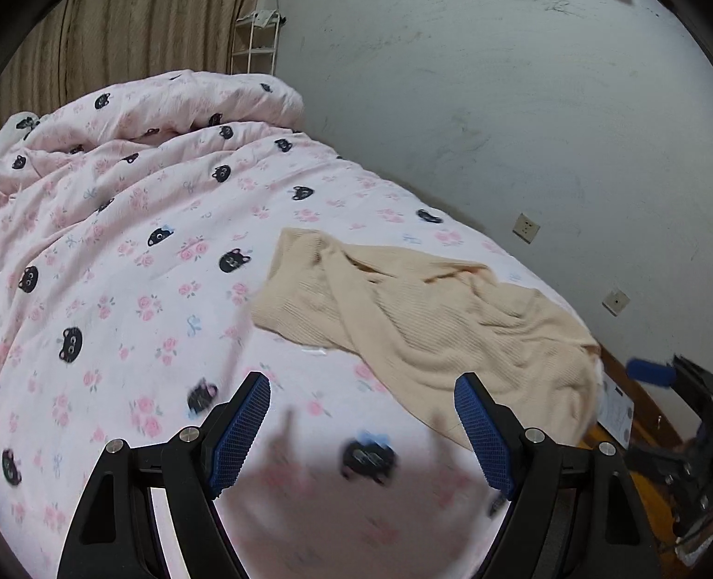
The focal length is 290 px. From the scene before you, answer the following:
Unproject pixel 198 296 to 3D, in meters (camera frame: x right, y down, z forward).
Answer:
(-0.127, 0.005, 0.204)

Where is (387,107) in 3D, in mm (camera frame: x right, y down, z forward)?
(132, -790, 1048)

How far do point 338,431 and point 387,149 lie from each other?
1250mm

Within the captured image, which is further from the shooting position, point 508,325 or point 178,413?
point 508,325

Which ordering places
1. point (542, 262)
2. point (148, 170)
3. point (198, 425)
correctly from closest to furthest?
point (198, 425) → point (148, 170) → point (542, 262)

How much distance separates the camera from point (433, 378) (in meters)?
0.17

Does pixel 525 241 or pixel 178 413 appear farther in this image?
pixel 525 241

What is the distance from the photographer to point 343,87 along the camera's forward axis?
1.14m

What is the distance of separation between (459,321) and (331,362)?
91 mm

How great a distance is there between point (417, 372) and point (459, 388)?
7.0 cm

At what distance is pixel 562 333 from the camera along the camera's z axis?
0.678ft

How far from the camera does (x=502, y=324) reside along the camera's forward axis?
0.20 meters

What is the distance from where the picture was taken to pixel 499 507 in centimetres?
12.4

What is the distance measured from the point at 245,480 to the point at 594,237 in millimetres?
1069

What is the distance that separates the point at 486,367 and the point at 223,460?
172 millimetres

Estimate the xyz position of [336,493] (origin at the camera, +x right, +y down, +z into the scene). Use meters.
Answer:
(-0.011, 0.109, 0.123)

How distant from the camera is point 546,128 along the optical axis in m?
0.66

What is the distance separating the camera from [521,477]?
0.172 feet

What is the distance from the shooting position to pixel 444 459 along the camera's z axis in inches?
5.66

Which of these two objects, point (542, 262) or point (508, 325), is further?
point (542, 262)

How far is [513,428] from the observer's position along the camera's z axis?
0.07m

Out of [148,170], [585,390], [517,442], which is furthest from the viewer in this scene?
[148,170]

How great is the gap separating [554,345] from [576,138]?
2.763 feet
